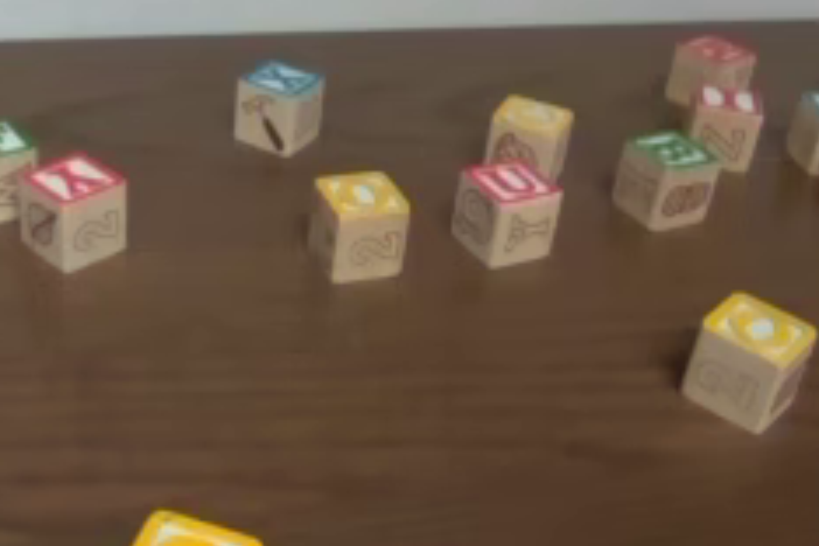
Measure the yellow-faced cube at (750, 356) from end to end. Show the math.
Actual span ≈ 3.8 cm
Edge pixels: (723, 415), (772, 310)
Span in the image = √((772 - 723)² + (415 - 310)²) = 116 px
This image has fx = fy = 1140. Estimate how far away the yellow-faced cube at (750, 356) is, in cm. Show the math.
Depth = focal length × actual span / span in the image = 1140 × 3.8 / 116 = 37.3 cm
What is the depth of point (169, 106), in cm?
55.4
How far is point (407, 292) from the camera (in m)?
0.433
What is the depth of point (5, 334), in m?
0.394
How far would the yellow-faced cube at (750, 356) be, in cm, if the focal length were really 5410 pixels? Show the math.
Depth = focal length × actual span / span in the image = 5410 × 3.8 / 116 = 177.2 cm
